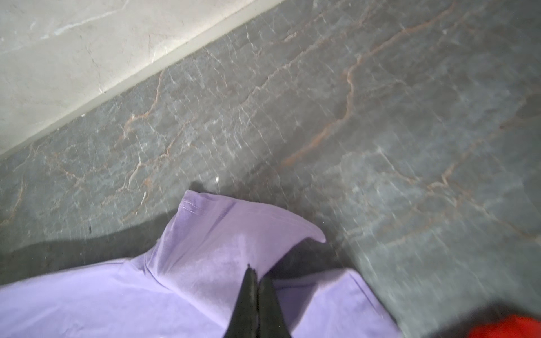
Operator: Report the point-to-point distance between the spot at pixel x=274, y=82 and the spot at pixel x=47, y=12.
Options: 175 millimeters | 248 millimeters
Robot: 248 millimeters
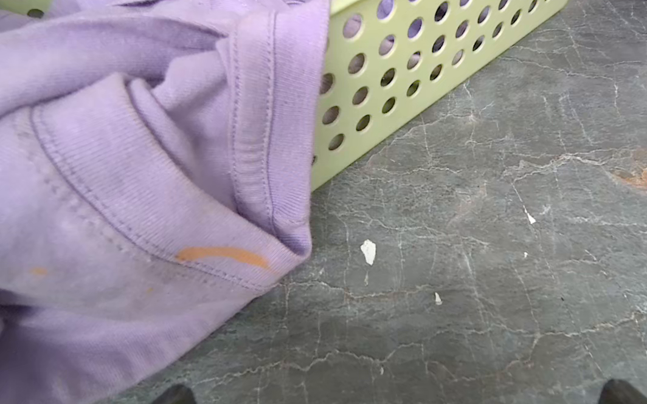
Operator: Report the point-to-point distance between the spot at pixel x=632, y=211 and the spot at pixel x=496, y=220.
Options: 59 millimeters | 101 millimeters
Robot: 59 millimeters
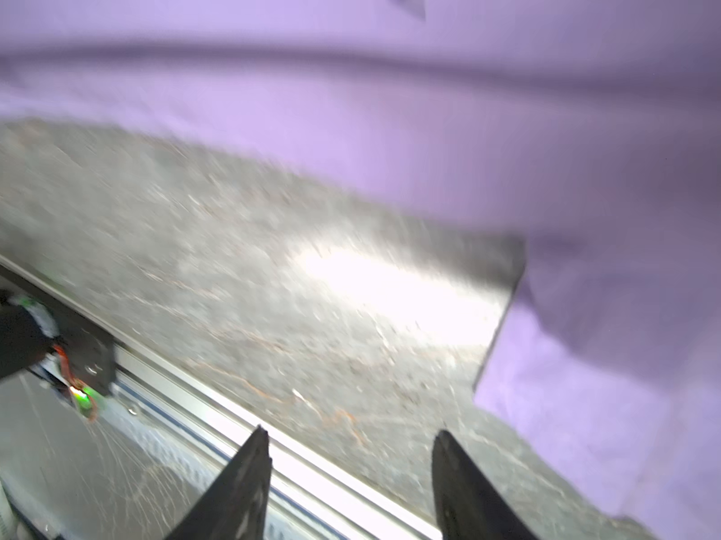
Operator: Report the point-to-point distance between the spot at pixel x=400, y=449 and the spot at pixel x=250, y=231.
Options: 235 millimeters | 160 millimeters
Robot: 160 millimeters
